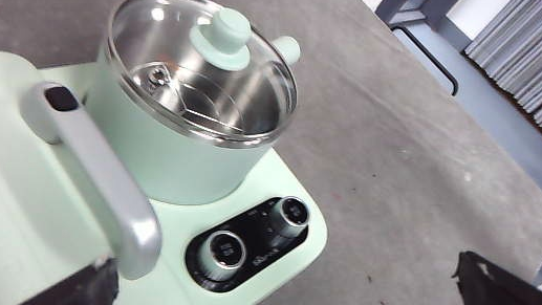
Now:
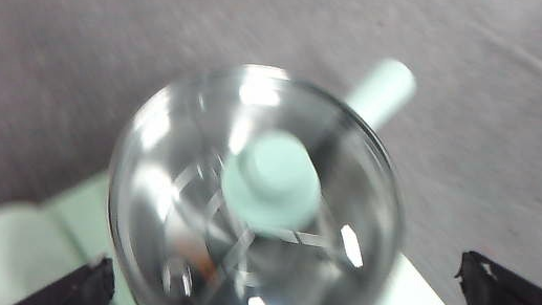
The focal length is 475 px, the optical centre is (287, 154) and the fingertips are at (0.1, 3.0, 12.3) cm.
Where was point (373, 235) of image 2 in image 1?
[274, 112]
